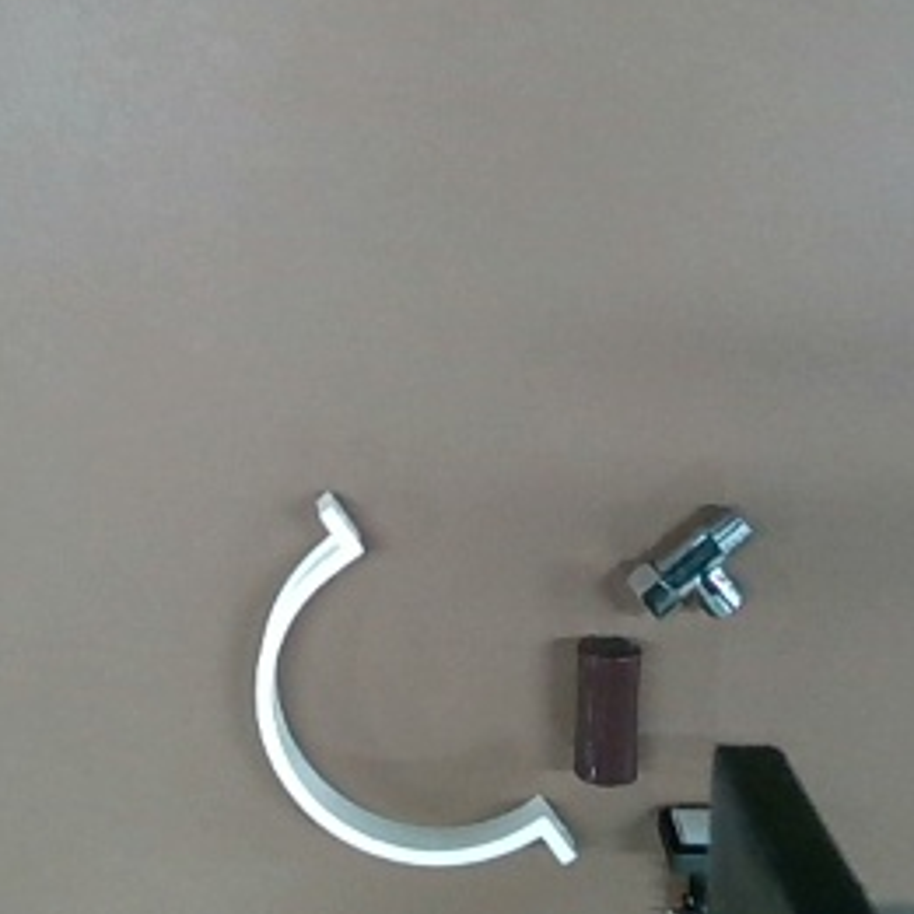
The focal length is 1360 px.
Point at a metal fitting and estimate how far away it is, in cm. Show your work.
Pixel: (684, 572)
Edge pixels: (658, 615), (754, 528)
Size in pixels = √((754 - 658)² + (615 - 528)²) = 130 px
True size ≈ 5.8 cm
Depth = focal length × true size / size in pixels = 1360 × 5.8 / 130 = 60.7 cm
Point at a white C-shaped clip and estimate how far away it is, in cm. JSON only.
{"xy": [421, 845], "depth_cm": 62.0}
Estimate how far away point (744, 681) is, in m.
0.631
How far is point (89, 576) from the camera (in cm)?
62.3
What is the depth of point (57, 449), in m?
0.617
